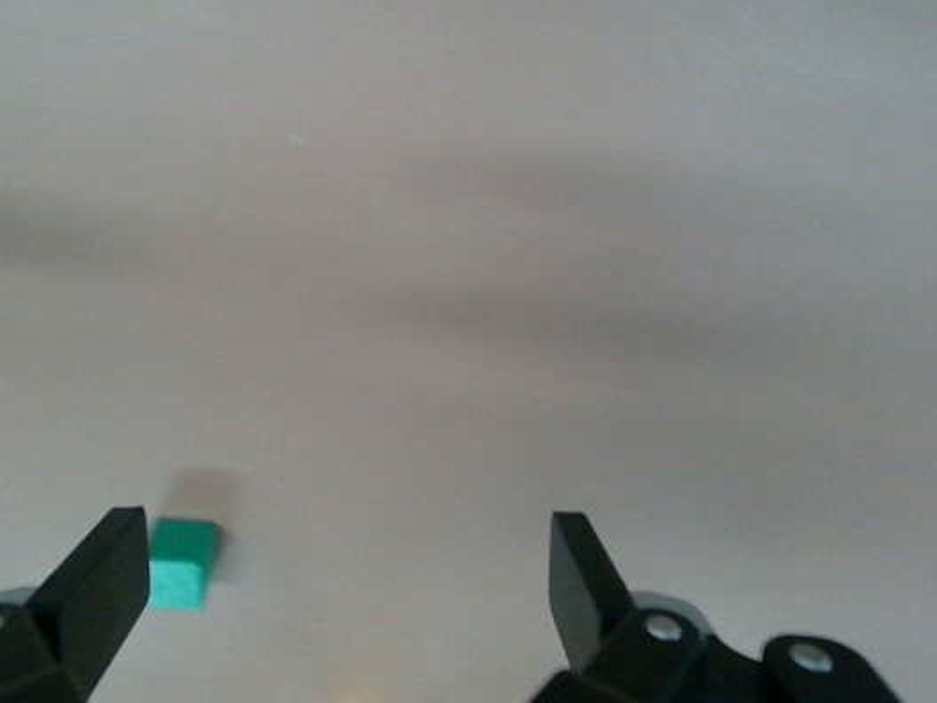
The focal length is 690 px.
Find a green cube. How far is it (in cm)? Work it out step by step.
Pixel: (181, 563)
Edges: (179, 610), (187, 520)
Apparent size = sqrt((187 - 179)^2 + (610 - 520)^2) = 90 px
Real size: about 6.8 cm
Depth = focal length * real size / apparent size = 690 * 6.8 / 90 = 52.1 cm
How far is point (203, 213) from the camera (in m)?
0.483
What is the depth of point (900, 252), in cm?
50.7
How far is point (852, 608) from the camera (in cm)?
62.6
